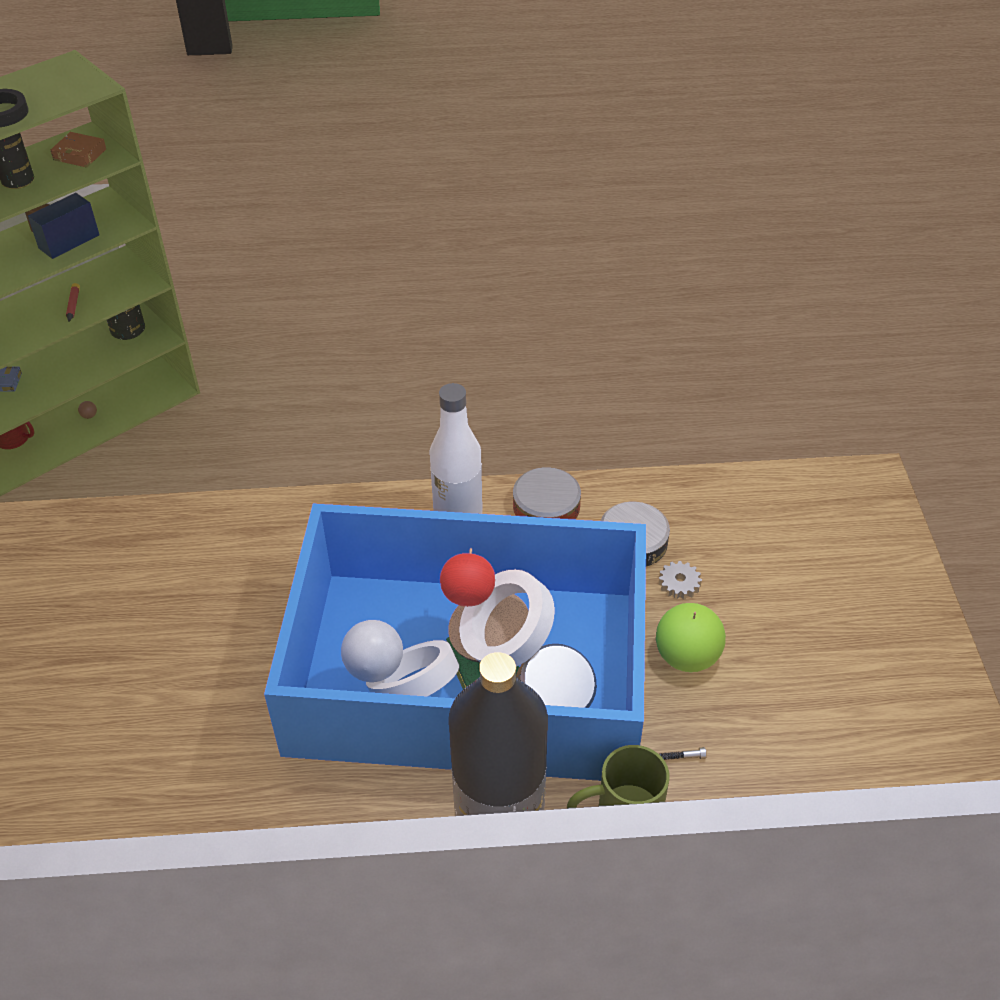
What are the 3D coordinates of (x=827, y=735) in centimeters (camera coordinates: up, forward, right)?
(-25.6, 135.8, 35.6)

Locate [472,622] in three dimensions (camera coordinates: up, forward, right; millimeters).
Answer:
(-135, 1378, -30)

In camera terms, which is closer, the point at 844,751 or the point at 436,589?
the point at 844,751

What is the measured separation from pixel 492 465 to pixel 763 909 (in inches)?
85.52

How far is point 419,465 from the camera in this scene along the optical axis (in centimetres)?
291.2

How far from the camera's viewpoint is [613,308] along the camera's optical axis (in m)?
3.296

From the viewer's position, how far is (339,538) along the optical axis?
1.455 meters

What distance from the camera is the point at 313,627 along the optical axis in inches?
55.95

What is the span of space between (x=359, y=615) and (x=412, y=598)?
66 millimetres

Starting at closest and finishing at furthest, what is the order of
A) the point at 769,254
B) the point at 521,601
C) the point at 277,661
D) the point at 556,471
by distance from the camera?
the point at 277,661 < the point at 521,601 < the point at 556,471 < the point at 769,254

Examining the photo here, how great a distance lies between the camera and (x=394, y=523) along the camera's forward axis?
142.6cm

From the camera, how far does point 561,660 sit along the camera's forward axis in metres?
1.349

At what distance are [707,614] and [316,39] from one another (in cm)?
347.2

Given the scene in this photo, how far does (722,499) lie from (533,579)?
0.353m

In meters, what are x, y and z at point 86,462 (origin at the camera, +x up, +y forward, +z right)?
(0.088, 2.925, -0.967)

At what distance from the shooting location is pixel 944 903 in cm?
78.4

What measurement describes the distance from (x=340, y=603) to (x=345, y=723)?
8.92 inches

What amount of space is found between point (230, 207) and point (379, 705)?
2.670 meters

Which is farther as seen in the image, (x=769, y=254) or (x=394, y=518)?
(x=769, y=254)

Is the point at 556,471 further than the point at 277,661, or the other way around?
the point at 556,471

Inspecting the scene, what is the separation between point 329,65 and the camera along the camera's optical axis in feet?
13.663

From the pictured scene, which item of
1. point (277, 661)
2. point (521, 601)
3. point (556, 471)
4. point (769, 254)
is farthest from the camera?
point (769, 254)

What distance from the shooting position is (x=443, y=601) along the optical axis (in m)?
1.482
